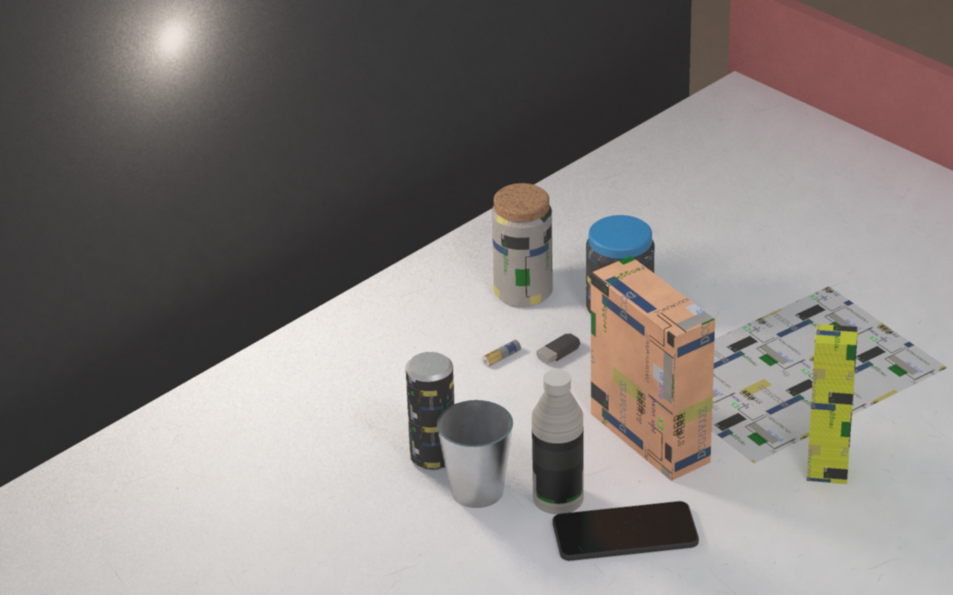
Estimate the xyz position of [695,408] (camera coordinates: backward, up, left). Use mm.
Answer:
(-2924, -123, -242)

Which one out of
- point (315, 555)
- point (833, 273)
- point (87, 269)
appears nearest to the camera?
point (315, 555)

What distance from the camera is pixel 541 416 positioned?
2.856 meters

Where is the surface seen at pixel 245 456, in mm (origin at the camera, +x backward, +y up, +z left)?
(-3018, -181, 264)

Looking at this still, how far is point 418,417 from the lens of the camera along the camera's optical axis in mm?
2944

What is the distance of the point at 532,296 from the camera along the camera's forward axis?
3.228 meters

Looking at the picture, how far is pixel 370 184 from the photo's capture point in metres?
3.385

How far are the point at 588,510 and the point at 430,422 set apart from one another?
0.201 meters

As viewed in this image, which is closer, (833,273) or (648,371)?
(648,371)

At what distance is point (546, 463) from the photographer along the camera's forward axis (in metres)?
2.882

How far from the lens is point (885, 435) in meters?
3.019

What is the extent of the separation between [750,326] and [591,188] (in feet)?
1.183

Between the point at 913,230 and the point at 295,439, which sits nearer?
the point at 295,439

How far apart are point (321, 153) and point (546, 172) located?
1.488ft

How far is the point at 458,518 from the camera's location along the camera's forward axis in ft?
9.578

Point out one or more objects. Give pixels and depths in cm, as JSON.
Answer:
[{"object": "can", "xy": [427, 405], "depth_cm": 293.0}, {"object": "plug", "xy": [558, 348], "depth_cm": 314.4}]

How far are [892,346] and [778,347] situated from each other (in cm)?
13.6

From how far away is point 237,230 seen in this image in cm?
324.2
